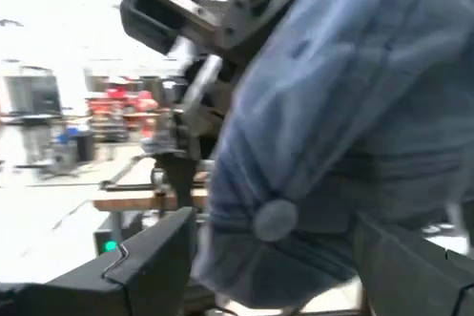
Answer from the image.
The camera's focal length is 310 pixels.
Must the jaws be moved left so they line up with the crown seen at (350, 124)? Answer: No
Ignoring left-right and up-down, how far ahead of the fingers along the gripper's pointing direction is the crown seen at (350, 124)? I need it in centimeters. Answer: 0.9
